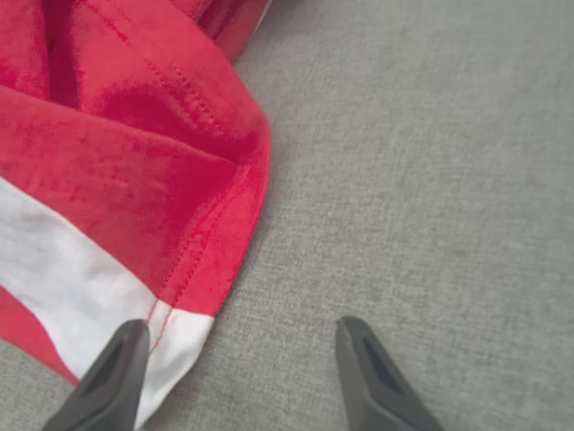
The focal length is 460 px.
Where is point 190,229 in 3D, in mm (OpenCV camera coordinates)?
(-26, 4, 123)

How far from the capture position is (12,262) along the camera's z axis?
4.30 inches

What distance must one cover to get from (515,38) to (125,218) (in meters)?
0.120

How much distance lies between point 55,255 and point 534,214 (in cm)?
11.4

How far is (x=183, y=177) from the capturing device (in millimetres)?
122

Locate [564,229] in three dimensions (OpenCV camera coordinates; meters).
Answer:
(0.062, 0.004, 0.110)

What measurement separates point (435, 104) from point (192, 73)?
69 mm

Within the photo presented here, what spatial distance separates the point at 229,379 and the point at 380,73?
10.4cm

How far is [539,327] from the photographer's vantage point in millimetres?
99

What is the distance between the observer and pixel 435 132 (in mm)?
137

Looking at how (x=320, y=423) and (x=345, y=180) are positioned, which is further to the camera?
(x=345, y=180)

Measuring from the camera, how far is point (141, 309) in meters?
0.108

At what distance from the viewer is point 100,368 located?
0.080m

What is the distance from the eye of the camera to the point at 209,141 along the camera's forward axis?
5.12 inches

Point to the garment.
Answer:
(60,105)

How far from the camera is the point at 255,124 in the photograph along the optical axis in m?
0.134

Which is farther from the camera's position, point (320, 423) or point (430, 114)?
point (430, 114)

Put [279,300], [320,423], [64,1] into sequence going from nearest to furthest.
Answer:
[320,423]
[279,300]
[64,1]
